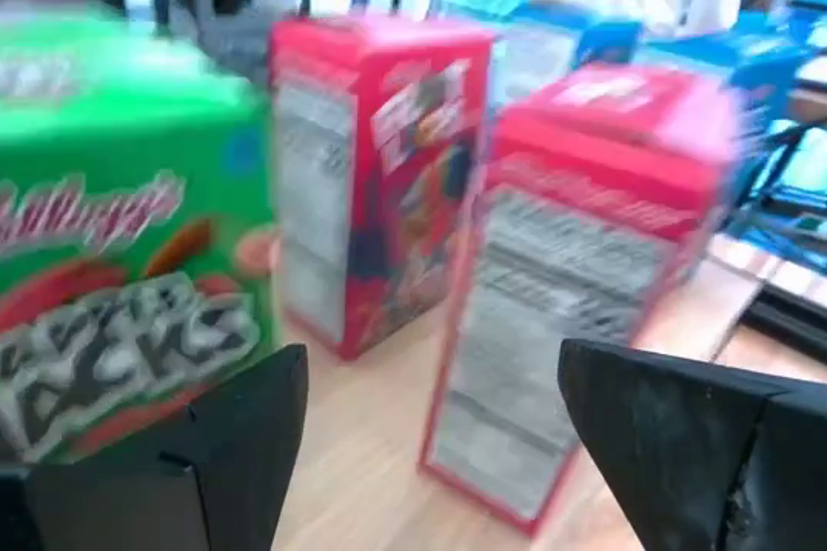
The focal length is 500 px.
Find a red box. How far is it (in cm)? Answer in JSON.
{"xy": [595, 202], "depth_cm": 9.8}
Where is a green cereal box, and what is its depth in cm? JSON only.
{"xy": [79, 160], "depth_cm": 7.8}
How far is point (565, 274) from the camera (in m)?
0.11
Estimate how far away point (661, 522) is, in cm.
7.4
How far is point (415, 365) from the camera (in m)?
0.21
